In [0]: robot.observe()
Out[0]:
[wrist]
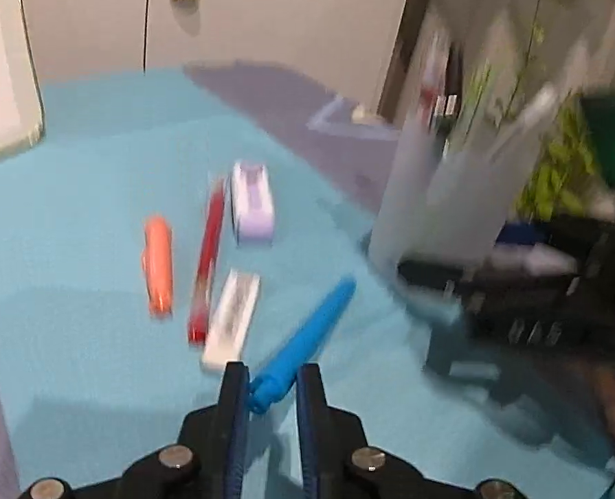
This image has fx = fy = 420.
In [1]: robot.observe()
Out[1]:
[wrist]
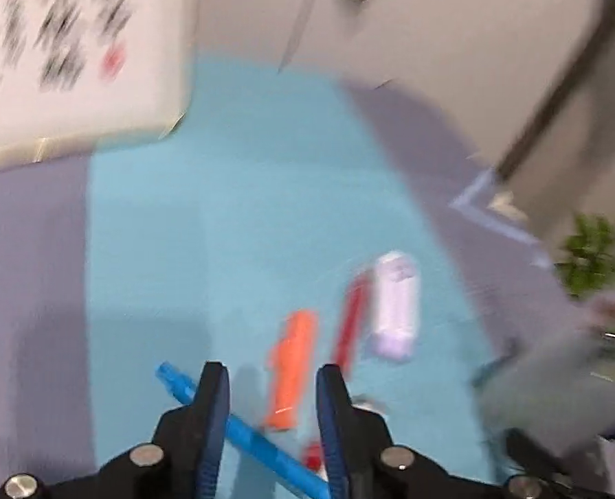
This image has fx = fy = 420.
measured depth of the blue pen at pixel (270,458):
0.168 m.
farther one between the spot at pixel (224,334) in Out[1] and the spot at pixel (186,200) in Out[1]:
The spot at pixel (186,200) in Out[1].
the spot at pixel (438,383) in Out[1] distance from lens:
0.238 m.
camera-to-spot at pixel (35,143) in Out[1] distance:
0.237 m.
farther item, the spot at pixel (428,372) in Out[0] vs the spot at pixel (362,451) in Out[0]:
The spot at pixel (428,372) in Out[0].
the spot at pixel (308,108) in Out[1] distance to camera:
0.397 m.
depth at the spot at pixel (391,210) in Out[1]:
0.331 m.
